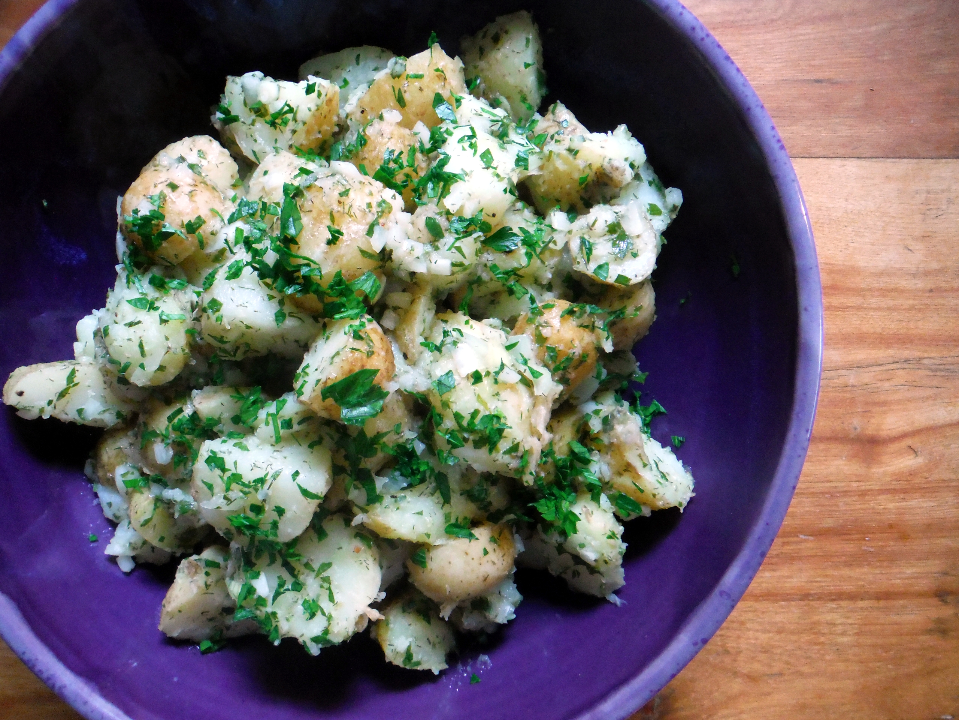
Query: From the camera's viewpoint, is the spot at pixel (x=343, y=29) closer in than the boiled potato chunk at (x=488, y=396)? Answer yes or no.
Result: no
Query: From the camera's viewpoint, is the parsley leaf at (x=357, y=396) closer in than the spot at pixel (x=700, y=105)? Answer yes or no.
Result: yes
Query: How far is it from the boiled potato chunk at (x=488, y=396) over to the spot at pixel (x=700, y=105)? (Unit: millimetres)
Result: Just about 113 mm.
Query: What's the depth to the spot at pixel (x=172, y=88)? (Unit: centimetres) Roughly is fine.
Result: Roughly 31 cm.
